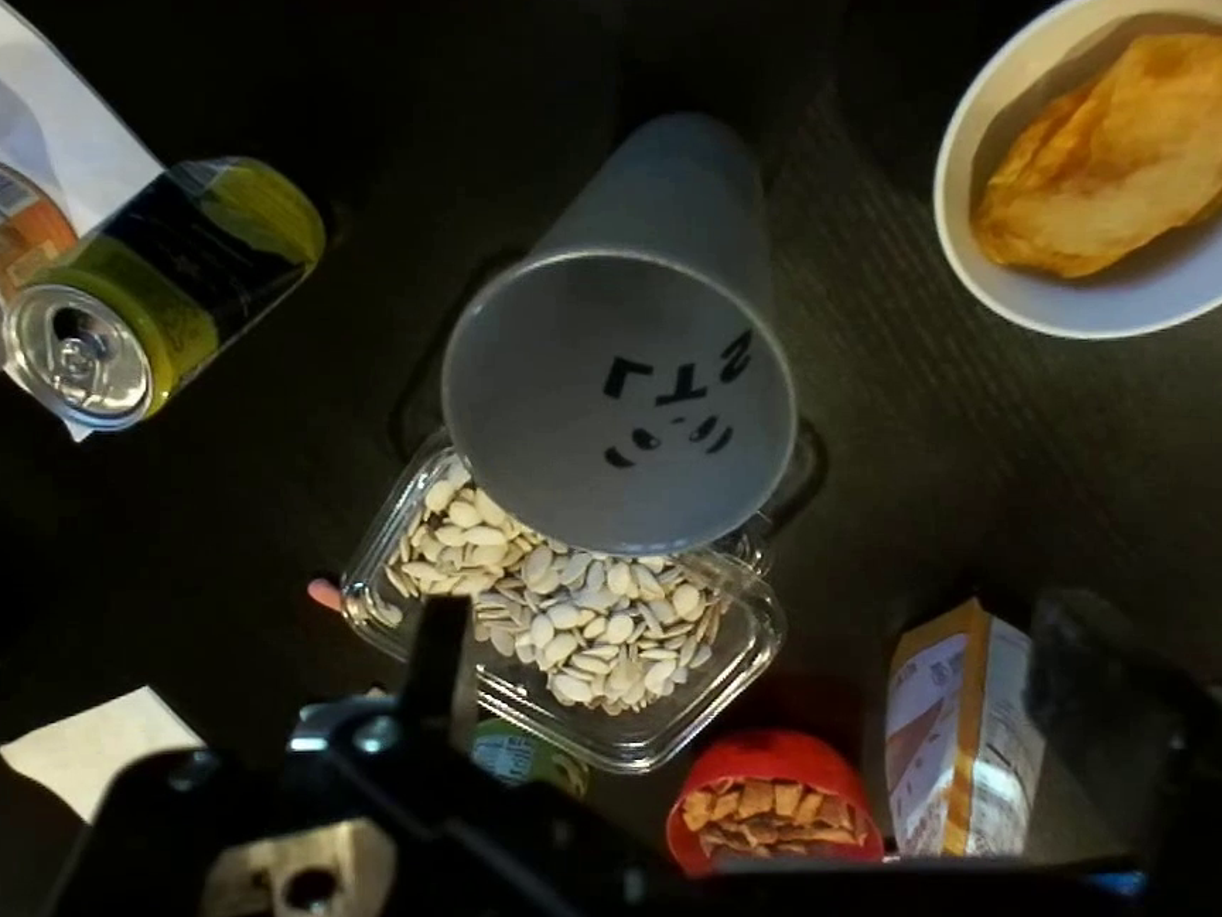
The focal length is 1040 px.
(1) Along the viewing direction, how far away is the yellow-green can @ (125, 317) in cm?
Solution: 33.9 cm
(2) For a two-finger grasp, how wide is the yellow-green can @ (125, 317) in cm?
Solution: 6.0 cm
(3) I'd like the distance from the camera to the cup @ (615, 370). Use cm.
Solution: 37.3 cm
